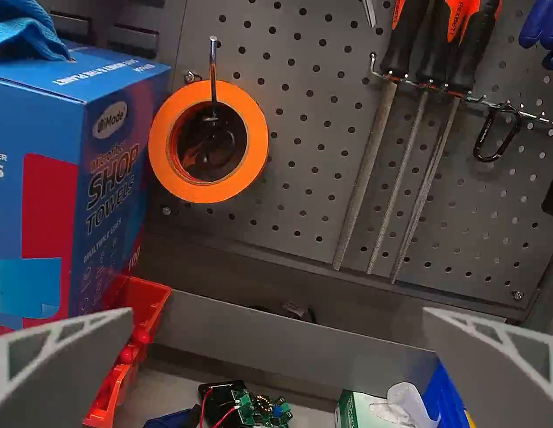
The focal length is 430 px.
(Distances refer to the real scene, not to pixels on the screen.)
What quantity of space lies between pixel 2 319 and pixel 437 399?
44.3 centimetres

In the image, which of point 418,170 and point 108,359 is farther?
point 418,170

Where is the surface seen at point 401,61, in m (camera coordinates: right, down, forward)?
(0.117, -0.142, 0.389)

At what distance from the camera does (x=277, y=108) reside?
440 mm

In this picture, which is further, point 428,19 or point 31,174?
point 428,19

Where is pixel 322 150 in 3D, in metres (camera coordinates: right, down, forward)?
(0.048, -0.067, 0.450)

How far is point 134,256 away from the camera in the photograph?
0.49 metres

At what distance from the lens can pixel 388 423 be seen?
483 millimetres

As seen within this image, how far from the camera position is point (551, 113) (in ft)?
1.36

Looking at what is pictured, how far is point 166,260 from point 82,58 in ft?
1.17

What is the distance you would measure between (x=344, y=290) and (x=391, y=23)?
0.39 meters

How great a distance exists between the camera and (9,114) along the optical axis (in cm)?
25.3

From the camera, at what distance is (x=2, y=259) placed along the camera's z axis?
30.0 centimetres

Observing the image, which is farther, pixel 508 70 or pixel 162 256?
pixel 162 256

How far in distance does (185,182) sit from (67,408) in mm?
336

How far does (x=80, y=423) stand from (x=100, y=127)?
0.23 meters

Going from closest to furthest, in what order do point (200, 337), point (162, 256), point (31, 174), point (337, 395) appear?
point (31, 174), point (200, 337), point (337, 395), point (162, 256)

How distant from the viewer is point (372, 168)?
435 mm

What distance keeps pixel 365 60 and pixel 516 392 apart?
392mm

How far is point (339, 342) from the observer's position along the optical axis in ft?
1.62

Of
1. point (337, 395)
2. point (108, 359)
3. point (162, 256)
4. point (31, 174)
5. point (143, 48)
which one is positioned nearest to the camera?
point (108, 359)

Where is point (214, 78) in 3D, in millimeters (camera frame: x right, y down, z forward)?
(-53, -115, 357)

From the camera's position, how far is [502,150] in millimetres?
421
